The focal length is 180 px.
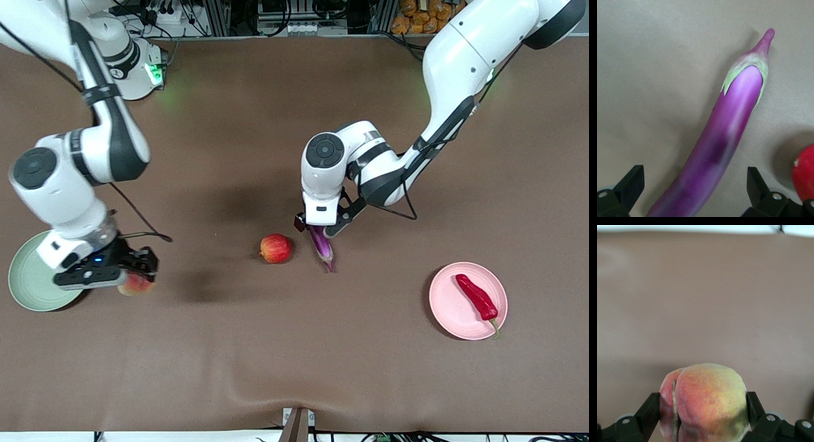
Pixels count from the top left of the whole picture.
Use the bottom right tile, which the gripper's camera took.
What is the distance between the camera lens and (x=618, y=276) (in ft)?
1.302

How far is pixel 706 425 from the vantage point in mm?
113

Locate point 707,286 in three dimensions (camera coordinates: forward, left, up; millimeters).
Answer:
(375, -5, 101)

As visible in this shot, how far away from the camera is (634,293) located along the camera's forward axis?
38.7 centimetres

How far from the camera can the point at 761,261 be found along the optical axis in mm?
373

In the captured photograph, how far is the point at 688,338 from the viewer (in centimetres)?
36.1

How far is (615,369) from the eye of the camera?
365 millimetres

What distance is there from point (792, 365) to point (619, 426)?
31.9cm

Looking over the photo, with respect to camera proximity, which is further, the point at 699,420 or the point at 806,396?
the point at 806,396

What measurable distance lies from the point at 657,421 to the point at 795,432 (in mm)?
105

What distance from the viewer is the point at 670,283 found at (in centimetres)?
38.4

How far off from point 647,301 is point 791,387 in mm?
342

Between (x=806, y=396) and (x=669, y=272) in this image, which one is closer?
(x=806, y=396)

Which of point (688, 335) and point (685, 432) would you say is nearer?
point (685, 432)

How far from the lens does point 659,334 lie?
1.208 feet

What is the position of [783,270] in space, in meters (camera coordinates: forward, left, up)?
(0.366, -0.169, 0.137)

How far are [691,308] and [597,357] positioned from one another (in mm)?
220
